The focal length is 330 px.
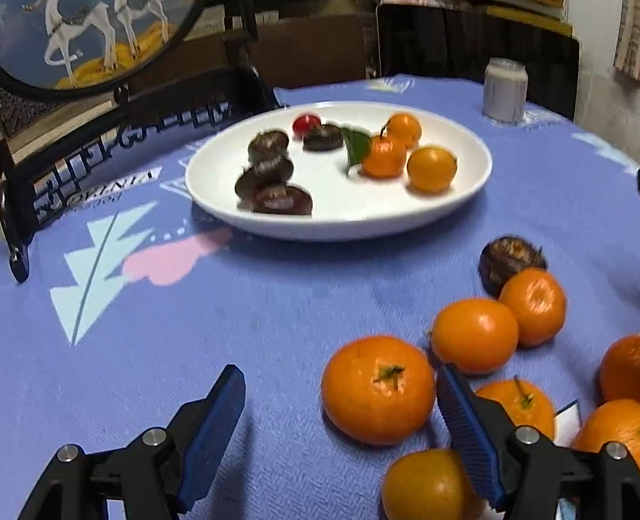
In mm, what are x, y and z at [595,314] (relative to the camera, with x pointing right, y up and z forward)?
(169, -31, 152)

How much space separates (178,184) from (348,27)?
0.97 metres

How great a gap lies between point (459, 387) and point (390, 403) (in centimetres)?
2.4

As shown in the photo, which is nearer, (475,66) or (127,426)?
(127,426)

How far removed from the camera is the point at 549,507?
0.04 m

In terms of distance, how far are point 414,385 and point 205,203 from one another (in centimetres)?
16.6

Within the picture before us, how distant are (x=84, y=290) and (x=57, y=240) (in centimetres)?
12.3

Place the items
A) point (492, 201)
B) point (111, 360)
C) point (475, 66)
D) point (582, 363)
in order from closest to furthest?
point (582, 363) → point (111, 360) → point (492, 201) → point (475, 66)

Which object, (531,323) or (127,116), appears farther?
(127,116)

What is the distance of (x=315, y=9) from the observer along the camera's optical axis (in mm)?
944

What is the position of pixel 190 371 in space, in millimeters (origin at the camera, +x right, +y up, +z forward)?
(-68, -56, 157)

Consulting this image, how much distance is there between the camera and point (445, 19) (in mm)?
857

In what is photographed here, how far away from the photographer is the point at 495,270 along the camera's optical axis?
17.2 cm

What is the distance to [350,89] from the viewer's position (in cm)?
53.9

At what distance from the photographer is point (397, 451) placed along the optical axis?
11.8cm

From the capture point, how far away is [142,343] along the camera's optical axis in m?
0.17

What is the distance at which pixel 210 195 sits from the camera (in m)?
0.24
